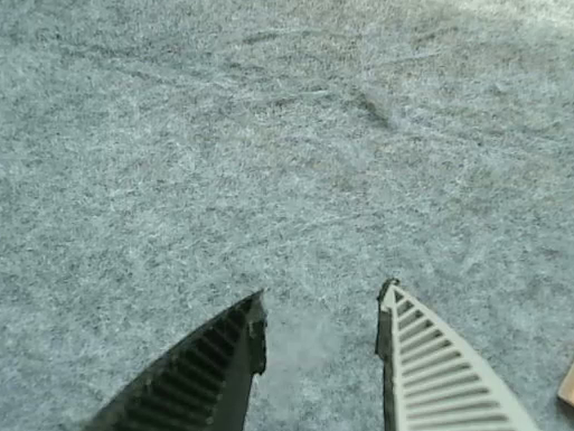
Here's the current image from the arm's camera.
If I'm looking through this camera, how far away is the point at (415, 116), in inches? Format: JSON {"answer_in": 7.1}
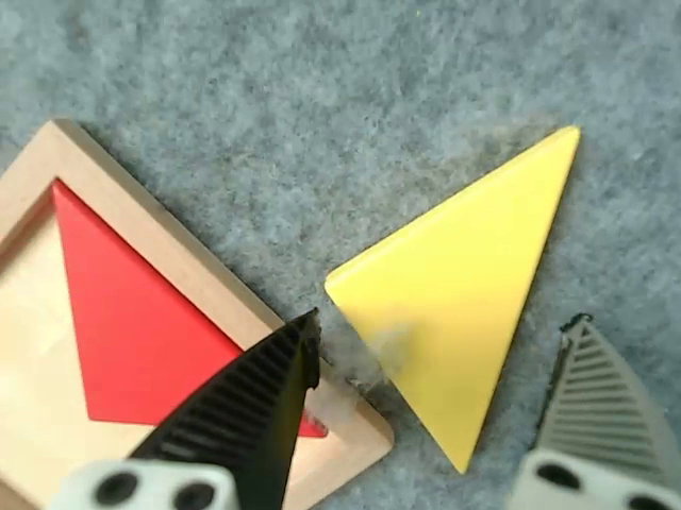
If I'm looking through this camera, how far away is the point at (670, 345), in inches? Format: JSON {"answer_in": 4.9}
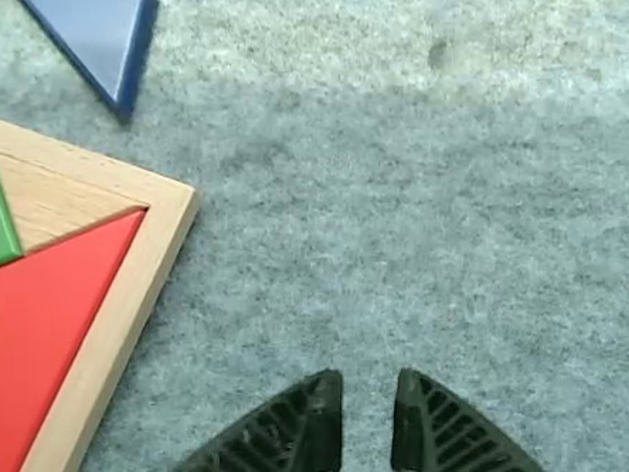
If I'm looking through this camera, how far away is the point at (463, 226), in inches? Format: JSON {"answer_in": 7.2}
